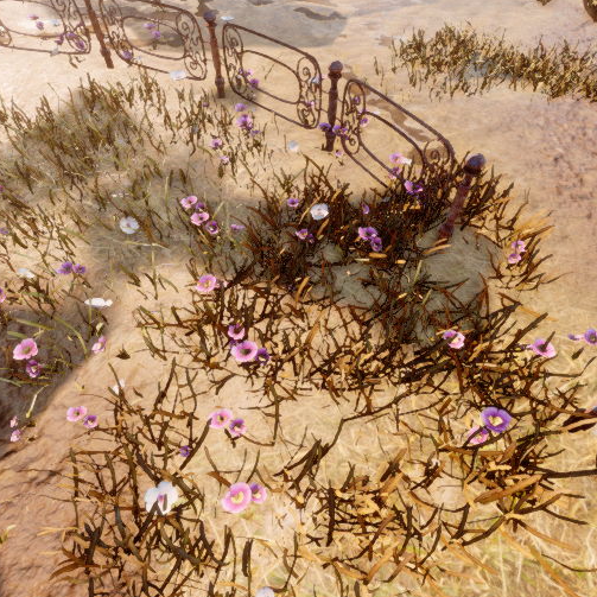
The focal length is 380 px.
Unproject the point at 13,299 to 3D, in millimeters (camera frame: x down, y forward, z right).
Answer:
(32, 3837, -2777)

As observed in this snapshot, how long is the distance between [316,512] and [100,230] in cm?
378

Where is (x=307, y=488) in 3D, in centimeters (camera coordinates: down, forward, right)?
(115, 220, 6)

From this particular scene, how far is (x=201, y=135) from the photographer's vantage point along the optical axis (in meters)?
5.07

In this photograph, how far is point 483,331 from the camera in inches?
114

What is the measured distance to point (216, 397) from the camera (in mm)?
2935

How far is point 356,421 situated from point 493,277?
1899mm

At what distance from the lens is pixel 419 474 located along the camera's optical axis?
7.88 ft

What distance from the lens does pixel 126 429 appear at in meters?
2.72

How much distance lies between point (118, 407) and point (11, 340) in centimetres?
164

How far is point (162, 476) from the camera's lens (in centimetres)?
235

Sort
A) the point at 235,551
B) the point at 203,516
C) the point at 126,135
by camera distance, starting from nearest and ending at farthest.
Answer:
1. the point at 235,551
2. the point at 203,516
3. the point at 126,135

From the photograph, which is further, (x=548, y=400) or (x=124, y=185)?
(x=124, y=185)

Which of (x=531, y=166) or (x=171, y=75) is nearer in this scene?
(x=531, y=166)

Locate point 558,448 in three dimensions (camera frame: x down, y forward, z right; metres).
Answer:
(1.06, 2.52, 1.83)

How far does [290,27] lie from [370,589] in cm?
876

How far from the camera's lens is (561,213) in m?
4.21

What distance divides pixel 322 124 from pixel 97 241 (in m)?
2.88

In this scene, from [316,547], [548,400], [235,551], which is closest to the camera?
[235,551]

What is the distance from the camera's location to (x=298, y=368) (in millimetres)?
2698

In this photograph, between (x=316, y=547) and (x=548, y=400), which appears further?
(x=548, y=400)

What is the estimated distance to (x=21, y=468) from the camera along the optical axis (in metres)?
2.63

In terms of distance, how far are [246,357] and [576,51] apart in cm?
775
